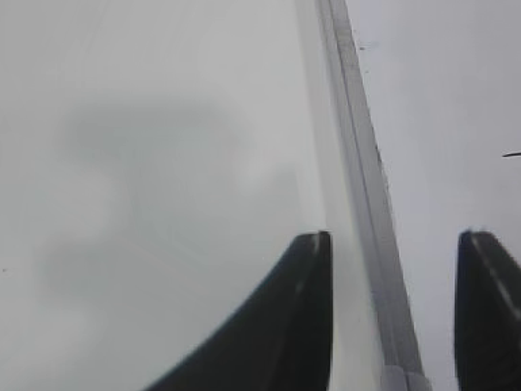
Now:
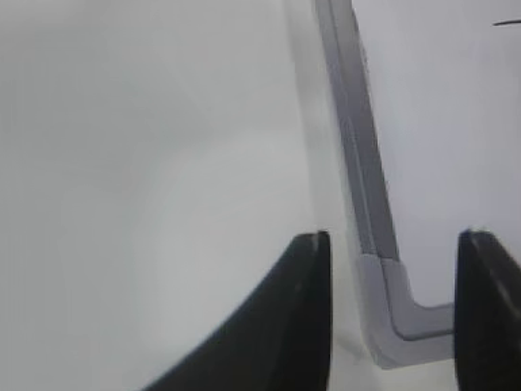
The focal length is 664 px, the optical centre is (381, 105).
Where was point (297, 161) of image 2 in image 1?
hidden
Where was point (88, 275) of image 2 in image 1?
[123, 389]
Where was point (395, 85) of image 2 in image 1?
[415, 210]
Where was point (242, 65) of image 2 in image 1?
[277, 194]
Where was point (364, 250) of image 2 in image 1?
[388, 363]
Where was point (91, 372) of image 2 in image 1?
out of view
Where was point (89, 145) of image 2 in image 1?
[136, 266]
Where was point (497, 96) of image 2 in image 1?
[510, 218]
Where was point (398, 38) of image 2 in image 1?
[417, 169]
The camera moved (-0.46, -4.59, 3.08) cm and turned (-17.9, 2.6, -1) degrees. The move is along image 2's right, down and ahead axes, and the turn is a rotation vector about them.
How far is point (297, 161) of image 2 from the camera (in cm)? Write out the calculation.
In image 1: hidden, so can't triangulate
Depth ≈ 31.1 cm
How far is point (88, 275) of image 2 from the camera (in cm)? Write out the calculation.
In image 1: (123, 389)
Lens distortion: small
Without the rotation = (123, 389) rotated by (17.9, -2.6, 1) degrees = (106, 165)
Parallax in y = 165 - 275 = -110 px
Pixels from centre = 165 - 105 = 60 px
Depth = (focal length × move down - pixels from centre × move ahead) / parallax = (664 × (-4.59) - 60 × 3.08) / (-110) = (-3047.76 - 184.8) / (-110) = -3232.56 / (-110) = 29.4 cm
